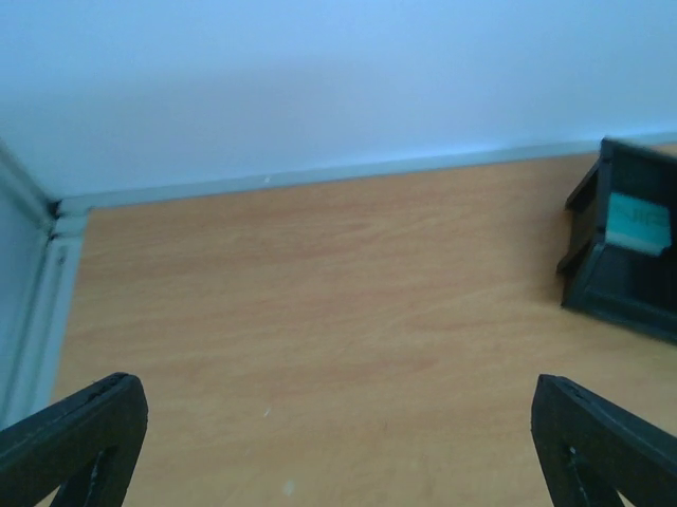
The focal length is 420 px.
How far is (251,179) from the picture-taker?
494 mm

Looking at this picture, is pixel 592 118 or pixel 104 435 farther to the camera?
pixel 592 118

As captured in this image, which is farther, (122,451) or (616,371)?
(616,371)

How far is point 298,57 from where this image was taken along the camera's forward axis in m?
0.384

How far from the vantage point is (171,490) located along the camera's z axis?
31.6cm

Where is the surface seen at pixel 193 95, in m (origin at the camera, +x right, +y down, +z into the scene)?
(-0.138, -0.151, 0.401)

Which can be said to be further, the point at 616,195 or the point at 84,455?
the point at 616,195

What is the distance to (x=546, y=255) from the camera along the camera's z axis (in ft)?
1.411

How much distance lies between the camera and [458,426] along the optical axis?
0.342 meters

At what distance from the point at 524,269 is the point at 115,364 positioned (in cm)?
40.1

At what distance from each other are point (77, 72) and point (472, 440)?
0.464 m

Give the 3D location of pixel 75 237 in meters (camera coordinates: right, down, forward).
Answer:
(-0.282, -0.015, 0.446)

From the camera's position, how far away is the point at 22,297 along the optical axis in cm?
42.7

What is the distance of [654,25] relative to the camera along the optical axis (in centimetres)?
41.5

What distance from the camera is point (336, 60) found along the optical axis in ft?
1.290

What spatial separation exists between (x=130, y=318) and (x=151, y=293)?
0.030 m

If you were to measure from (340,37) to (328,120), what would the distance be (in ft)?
0.315
